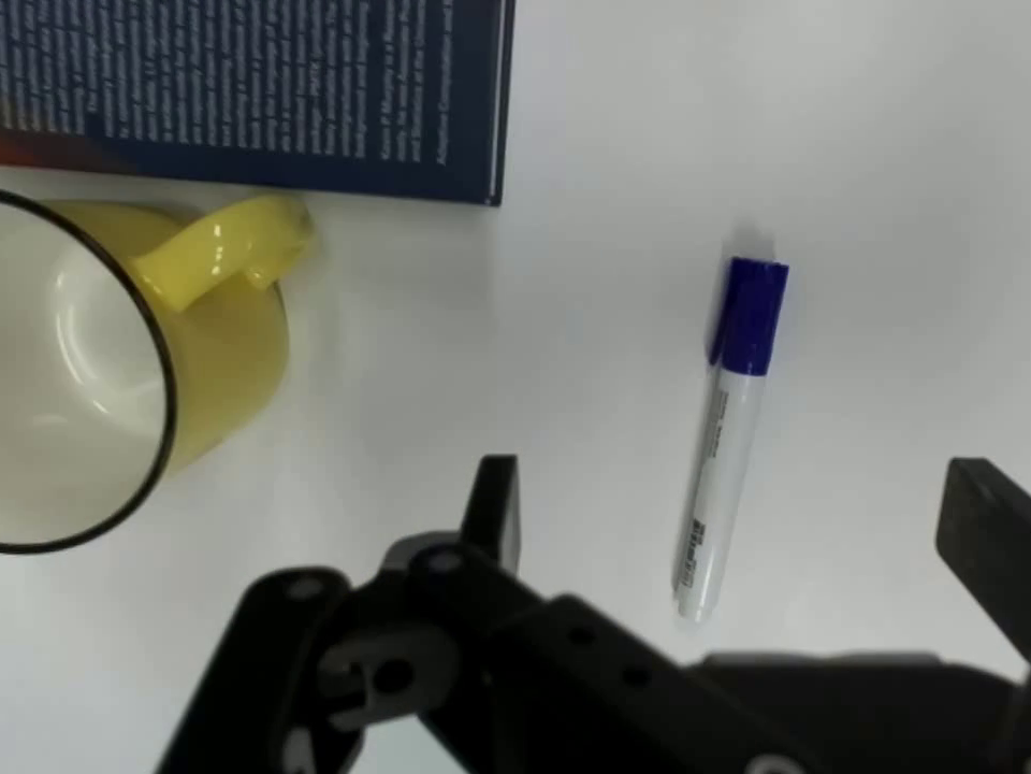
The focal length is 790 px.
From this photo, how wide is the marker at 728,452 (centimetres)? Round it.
About 2cm, judging by the image.

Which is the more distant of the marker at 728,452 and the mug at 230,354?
The marker, it's more distant.

